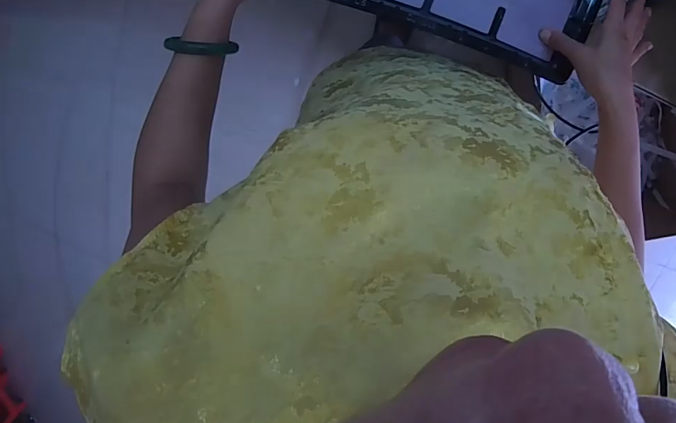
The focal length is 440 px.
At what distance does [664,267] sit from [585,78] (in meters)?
1.421

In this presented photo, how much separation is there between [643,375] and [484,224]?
12.9 centimetres

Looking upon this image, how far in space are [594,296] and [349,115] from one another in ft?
0.615

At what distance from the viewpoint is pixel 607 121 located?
1.241ft

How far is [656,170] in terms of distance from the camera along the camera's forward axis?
1.030m

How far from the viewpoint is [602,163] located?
0.400 m

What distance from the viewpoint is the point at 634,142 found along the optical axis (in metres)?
0.372

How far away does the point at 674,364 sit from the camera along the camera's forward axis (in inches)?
8.09

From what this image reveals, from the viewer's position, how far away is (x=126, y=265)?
23.7cm

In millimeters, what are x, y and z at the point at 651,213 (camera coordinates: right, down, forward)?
(871, -2, 994)

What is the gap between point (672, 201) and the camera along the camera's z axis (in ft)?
3.054

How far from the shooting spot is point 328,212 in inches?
9.10

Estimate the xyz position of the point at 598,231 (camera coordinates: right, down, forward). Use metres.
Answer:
(0.162, 0.012, 0.237)

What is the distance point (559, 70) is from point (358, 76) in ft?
0.764

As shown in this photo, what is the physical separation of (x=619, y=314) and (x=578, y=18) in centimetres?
37.3

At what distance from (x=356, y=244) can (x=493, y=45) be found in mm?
350

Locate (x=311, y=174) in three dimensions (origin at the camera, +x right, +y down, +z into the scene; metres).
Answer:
(-0.015, -0.021, 0.245)

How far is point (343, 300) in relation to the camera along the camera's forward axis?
0.205 meters
